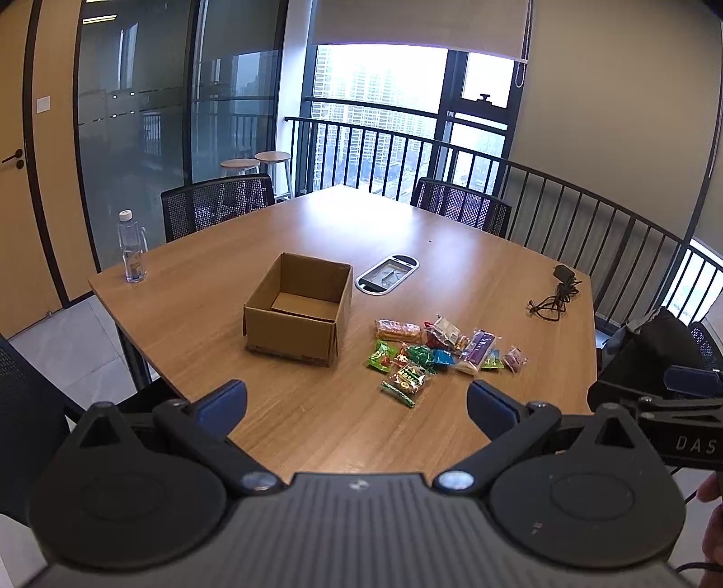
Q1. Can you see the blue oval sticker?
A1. no

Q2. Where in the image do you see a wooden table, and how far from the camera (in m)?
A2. x=315, y=425, 0.48m

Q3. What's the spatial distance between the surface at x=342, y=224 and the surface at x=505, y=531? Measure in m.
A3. Best guess: 1.13m.

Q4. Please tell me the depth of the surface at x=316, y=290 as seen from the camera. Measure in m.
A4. Somewhere near 0.72m.

